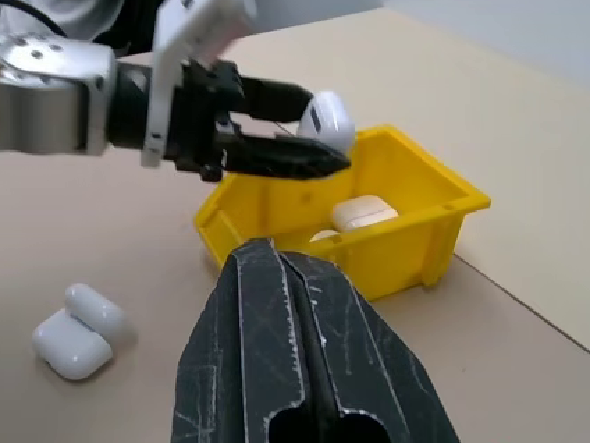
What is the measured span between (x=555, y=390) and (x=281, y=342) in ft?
1.175

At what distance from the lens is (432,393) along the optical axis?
0.065m

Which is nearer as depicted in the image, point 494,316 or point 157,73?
point 157,73

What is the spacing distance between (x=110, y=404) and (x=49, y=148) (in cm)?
15.6

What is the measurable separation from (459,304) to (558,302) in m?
0.072

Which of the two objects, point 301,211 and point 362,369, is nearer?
point 362,369

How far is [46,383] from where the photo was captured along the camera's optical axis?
12.73 inches

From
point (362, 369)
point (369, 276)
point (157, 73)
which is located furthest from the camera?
point (369, 276)

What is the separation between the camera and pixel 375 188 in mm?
460

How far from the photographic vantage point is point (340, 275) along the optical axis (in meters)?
0.080

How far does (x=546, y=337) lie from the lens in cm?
40.1

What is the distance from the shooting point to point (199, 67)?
0.292 metres

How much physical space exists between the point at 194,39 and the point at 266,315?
0.235 m

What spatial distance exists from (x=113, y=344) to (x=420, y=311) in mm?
217

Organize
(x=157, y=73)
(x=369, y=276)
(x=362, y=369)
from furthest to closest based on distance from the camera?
(x=369, y=276) → (x=157, y=73) → (x=362, y=369)

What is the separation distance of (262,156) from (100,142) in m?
0.094

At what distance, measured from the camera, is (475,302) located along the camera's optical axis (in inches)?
16.58

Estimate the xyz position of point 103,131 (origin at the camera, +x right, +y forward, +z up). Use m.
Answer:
(-0.109, 0.303, 0.051)

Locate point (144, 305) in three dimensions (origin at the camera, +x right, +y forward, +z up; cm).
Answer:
(-10.7, 37.8, -6.0)

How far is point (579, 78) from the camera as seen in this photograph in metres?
0.719

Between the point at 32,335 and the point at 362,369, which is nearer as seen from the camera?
the point at 362,369

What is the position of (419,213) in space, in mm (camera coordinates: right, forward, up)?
(80, 367, 5)

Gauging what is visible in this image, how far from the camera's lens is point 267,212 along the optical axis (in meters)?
0.415
